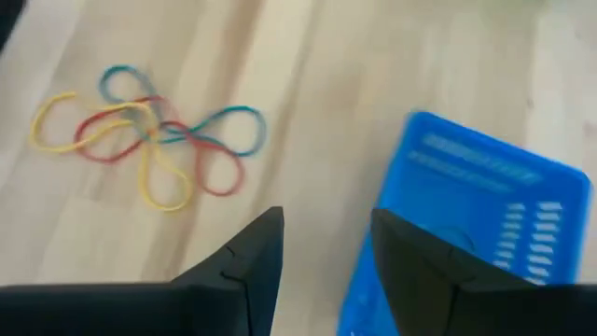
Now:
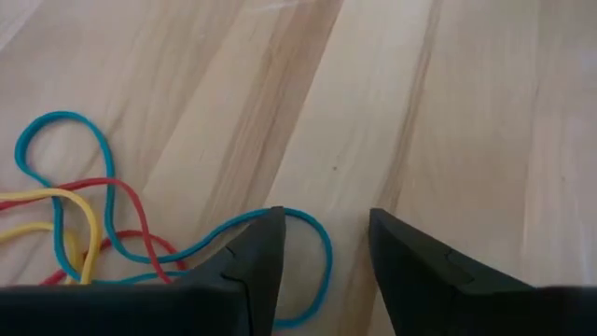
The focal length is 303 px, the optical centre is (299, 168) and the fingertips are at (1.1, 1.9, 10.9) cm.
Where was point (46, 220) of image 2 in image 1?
[125, 119]
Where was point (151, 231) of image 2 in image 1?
[180, 120]
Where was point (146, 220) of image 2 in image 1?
[177, 115]
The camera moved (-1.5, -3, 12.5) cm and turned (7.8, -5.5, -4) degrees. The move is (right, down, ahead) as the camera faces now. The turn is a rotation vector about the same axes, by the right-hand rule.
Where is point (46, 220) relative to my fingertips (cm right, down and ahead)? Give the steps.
In image 1: (125, 119)
Lens distortion: small
With the camera's turn undone = (125, 119) rotated by (-7.8, 5.5, 4) degrees = (166, 152)
Disparity in x = 166 - 46 = 120 px
Pixels from centre = 166 - 299 = -133 px
Depth = (focal length × move right - pixels from centre × move ahead) / disparity = (303 × (-1.5) - (-133) × 12.5) / 120 = (-454.5 - (-1662.5)) / 120 = 1208 / 120 = 10.1 cm
Right of the camera ≈ -8.6 cm
Down from the camera ≈ 1.8 cm
Offset = (right, down, depth) - fingertips = (-8.6, 1.8, 10.1) - (1.1, 1.9, 10.9) = (-9.7, -0.1, -0.8) cm
Would the fingertips close on that exact spot? no
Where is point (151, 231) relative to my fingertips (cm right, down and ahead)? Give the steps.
In image 1: (180, 120)
Lens distortion: small
With the camera's turn undone = (180, 120) rotated by (-7.8, 5.5, 4) degrees = (216, 156)
Disparity in y = 156 - 231 = -75 px
Pixels from centre = 156 - 168 = -12 px
Depth = (focal length × move down - pixels from centre × move ahead) / disparity = (303 × (-3) - (-12) × 12.5) / (-75) = (-909 - (-150)) / (-75) = -759 / (-75) = 10.1 cm
Right of the camera = (x - centre x) × depth / focal length = (151 - 299) × 10.1 / 303 = -4.9 cm
Down from the camera = (y - centre y) × depth / focal length = (231 - 168) × 10.1 / 303 = 2.1 cm
Offset = (right, down, depth) - fingertips = (-4.9, 2.1, 10.1) - (1.1, 1.9, 10.9) = (-6.0, 0.2, -0.8) cm
Would the fingertips close on that exact spot? no
